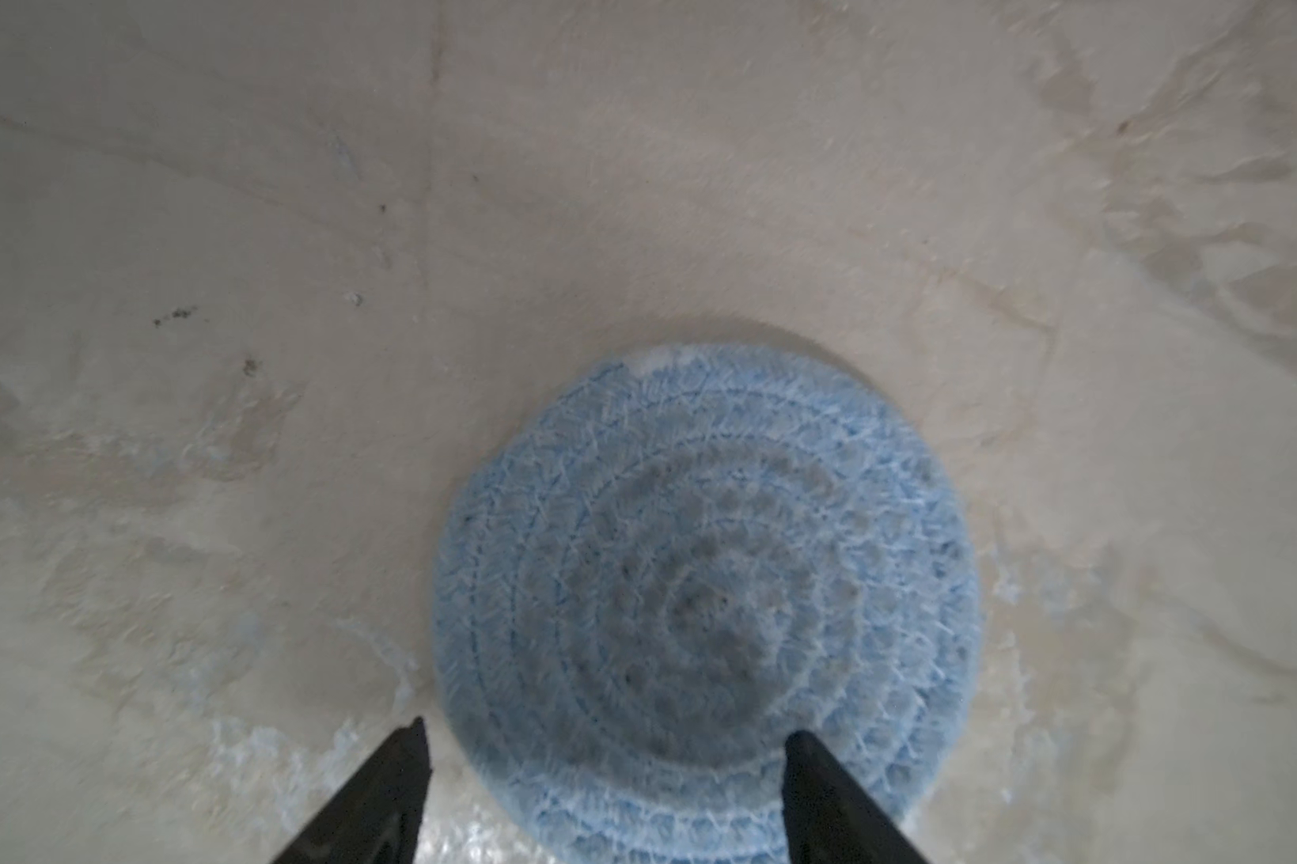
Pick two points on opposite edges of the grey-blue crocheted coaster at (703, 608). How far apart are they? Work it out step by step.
Real size ≈ 11.0 cm
Edges: (482, 778), (939, 464)
Size in pixels = sqrt((939 - 482)^2 + (778 - 464)^2) = 554 px
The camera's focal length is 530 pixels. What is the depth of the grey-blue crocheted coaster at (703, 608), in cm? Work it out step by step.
Depth = focal length * real size / size in pixels = 530 * 11.0 / 554 = 10.5 cm
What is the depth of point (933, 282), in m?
0.110
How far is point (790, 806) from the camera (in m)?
0.093
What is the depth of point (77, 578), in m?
0.108
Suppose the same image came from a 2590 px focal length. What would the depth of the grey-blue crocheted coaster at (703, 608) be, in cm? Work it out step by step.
Depth = focal length * real size / size in pixels = 2590 * 11.0 / 554 = 51.4 cm
